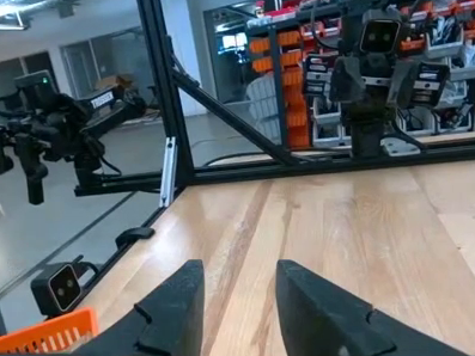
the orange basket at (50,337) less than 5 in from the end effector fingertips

No

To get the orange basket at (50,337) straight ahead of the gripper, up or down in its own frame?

Down

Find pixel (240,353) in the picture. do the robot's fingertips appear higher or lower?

Higher

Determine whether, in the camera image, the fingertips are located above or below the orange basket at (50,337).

Above

